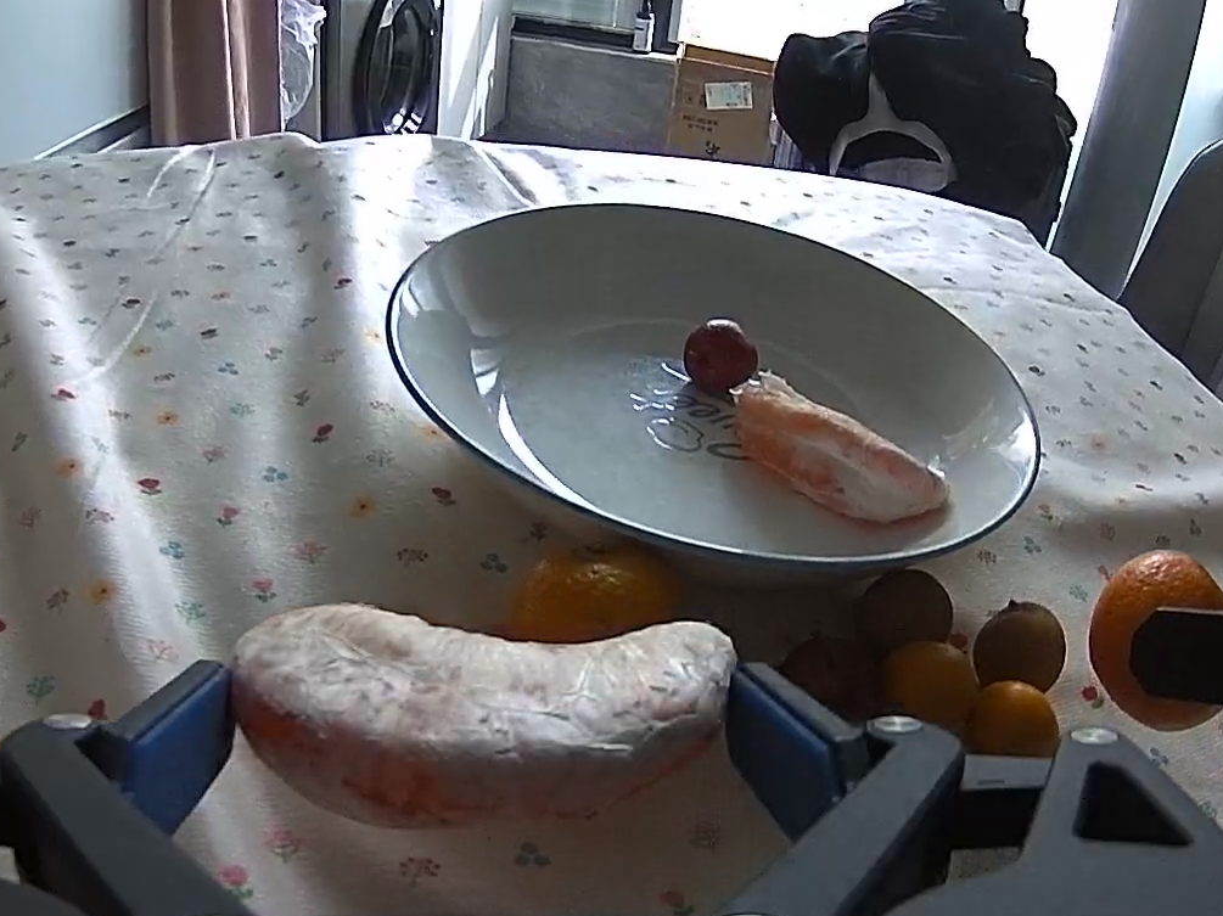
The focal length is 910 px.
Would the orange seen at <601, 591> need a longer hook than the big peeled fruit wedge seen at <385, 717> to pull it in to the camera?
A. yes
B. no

A

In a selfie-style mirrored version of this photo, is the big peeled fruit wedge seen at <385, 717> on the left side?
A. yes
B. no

B

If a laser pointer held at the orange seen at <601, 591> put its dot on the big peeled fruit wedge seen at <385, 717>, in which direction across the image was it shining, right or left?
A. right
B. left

B

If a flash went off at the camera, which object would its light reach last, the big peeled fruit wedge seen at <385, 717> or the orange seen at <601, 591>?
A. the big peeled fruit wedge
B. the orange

B

